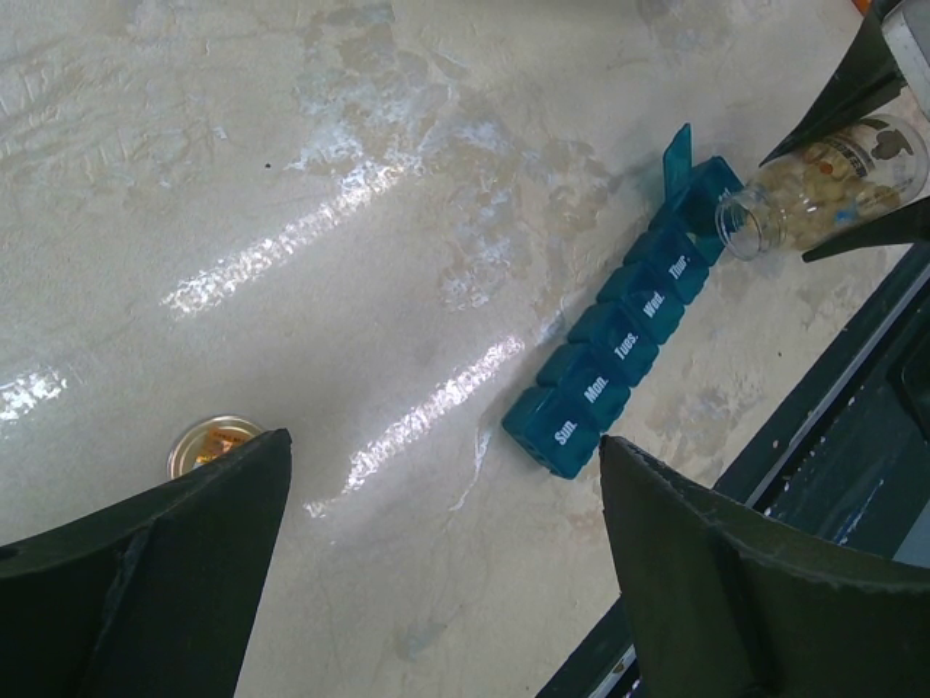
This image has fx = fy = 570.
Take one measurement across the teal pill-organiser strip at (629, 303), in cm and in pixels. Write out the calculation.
True size ~ 4.2 cm
Edge pixels: (603, 288), (673, 330)
Size in pixels = sqrt((673 - 603)**2 + (330 - 288)**2) = 82 px
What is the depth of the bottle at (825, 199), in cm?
28.5
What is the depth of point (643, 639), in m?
0.110
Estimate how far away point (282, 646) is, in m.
0.227
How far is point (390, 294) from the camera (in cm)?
25.4
